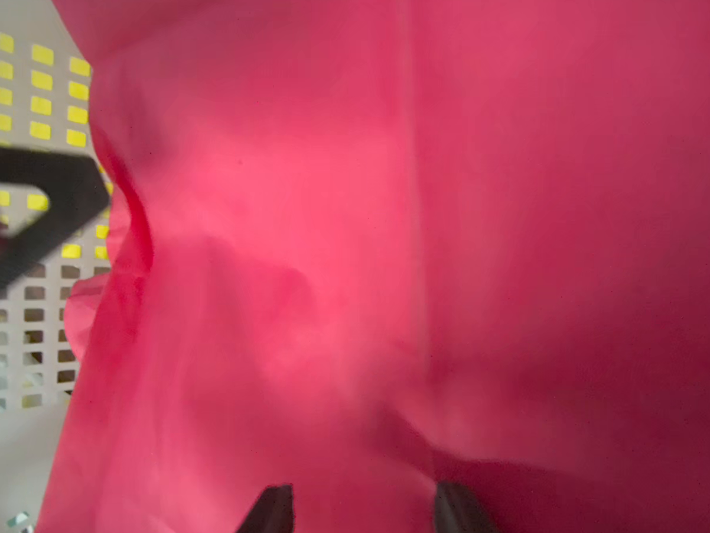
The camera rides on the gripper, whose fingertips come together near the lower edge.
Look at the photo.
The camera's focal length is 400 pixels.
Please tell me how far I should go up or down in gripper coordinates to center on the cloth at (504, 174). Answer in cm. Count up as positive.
7.1
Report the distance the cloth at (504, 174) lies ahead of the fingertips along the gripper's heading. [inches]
0.7
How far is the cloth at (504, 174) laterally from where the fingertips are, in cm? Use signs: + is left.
-2.7
